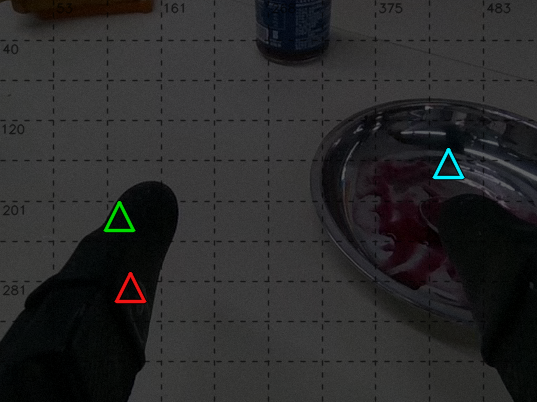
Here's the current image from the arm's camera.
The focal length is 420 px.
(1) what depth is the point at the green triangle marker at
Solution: 8.5 centimeters.
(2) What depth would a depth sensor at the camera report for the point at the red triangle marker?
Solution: 7.4 centimeters.
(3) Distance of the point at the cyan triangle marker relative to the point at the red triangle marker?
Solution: 20.6 centimeters.
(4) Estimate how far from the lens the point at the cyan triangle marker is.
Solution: 23.3 centimeters.
